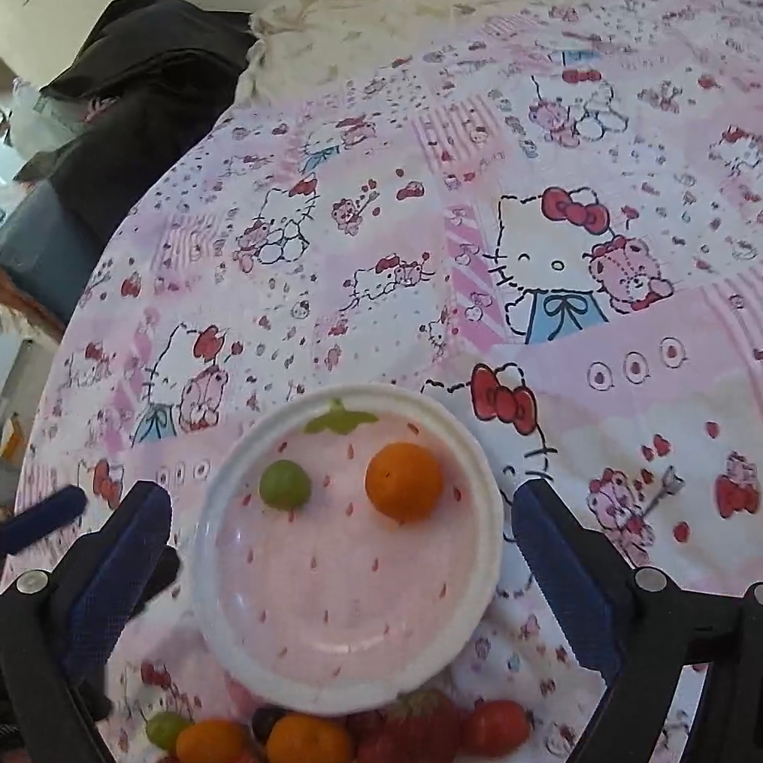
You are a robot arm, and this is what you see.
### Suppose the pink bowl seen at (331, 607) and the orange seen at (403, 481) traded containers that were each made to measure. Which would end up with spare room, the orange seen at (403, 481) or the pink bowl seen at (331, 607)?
The orange.

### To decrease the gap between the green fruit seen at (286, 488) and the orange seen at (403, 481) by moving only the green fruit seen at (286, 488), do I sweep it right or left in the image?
Right.

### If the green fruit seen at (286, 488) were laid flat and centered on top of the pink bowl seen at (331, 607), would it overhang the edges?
No.

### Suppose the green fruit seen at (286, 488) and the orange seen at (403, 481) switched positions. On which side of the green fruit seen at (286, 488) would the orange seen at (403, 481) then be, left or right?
Left.

